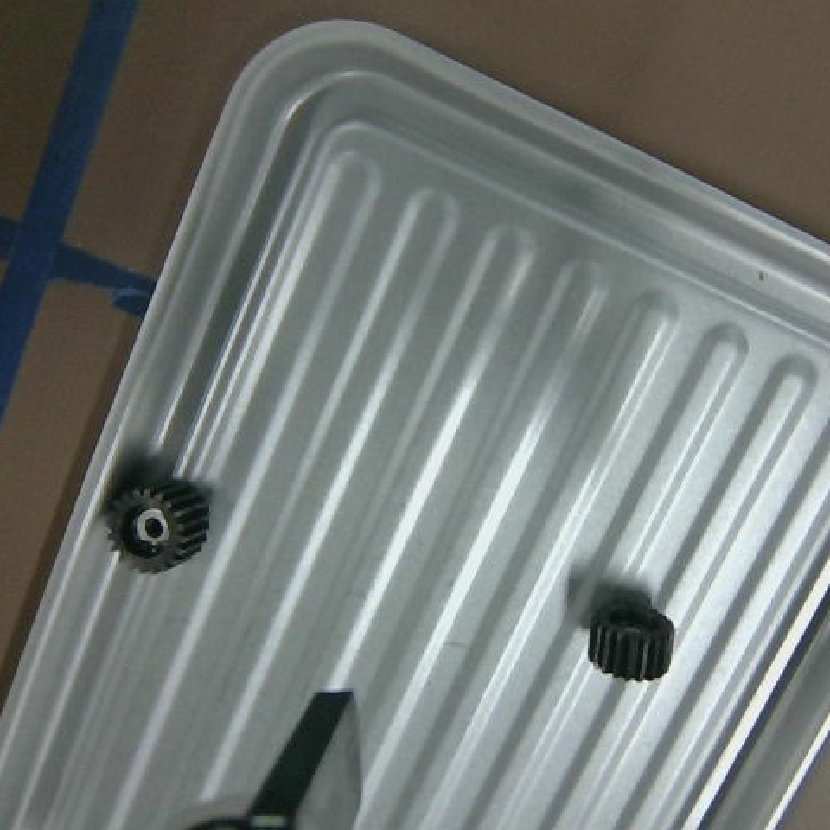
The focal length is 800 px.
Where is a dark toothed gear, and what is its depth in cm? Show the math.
Position in the image: (159, 519)
Endpoints: (151, 486), (167, 567)
Span in the image = √((167 − 151)² + (567 − 486)²) = 83 px
True span ≈ 2.0 cm
Distance = focal length × true span / span in the image = 800 × 2.0 / 83 = 19.3 cm
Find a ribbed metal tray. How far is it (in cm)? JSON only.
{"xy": [483, 372], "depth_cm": 20.3}
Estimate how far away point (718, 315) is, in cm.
20.4
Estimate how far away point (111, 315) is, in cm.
19.7
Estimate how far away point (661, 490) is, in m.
0.212
